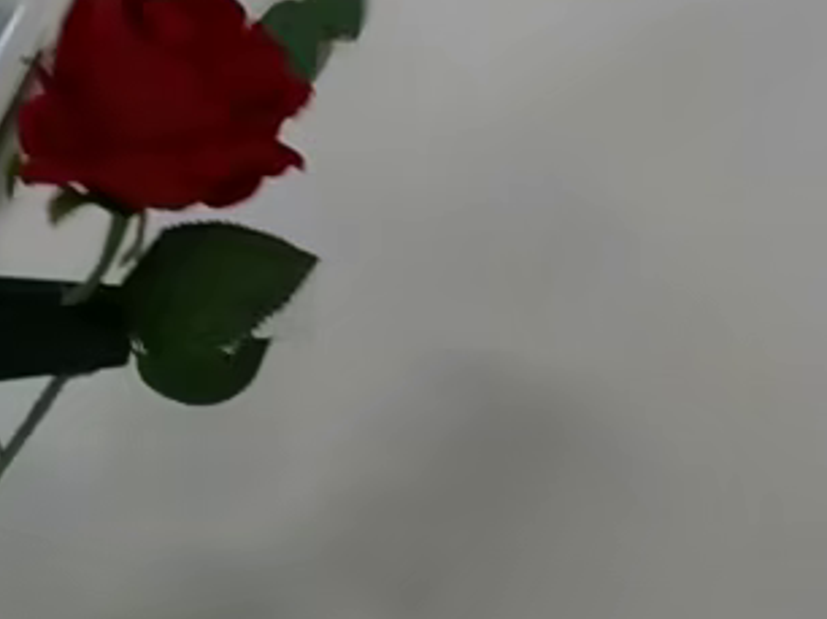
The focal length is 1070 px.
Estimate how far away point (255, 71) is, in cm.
30.9
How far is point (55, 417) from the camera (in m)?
0.56
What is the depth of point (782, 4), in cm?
38.7
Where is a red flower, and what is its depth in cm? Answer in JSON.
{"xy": [128, 93], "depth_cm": 29.8}
